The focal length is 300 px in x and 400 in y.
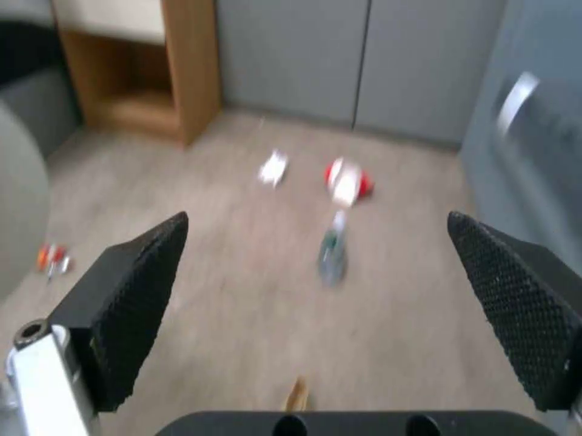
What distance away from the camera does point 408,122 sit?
107.9cm

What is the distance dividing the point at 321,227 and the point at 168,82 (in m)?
0.872

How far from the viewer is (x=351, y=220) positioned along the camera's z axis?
75.5 cm

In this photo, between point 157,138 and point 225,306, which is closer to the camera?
point 225,306

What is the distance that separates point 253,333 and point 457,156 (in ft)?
2.822

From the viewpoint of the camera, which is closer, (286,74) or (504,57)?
(504,57)

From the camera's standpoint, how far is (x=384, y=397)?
0.475 meters

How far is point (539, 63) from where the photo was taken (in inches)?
27.76

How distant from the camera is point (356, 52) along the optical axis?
3.328ft

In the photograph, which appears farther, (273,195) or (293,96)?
(293,96)

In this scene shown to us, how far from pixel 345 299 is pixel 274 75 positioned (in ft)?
2.606

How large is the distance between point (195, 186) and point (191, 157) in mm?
137

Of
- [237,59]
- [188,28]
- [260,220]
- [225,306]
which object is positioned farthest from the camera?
[237,59]

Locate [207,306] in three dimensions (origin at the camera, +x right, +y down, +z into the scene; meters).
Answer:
(-0.160, 0.127, 0.565)

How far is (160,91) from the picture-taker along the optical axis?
1.153m

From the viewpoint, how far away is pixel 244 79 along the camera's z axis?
1199 mm

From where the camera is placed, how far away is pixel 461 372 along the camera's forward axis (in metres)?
0.510

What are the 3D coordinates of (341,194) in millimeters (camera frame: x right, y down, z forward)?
(140, -48, 822)

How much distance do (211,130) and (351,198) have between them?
1.743 ft

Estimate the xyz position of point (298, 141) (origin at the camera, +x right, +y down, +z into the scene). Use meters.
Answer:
(0.026, -0.196, 1.013)

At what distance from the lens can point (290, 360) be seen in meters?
0.507

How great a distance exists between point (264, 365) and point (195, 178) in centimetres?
48.4

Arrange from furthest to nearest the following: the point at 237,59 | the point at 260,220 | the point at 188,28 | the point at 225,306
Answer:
the point at 237,59
the point at 188,28
the point at 260,220
the point at 225,306
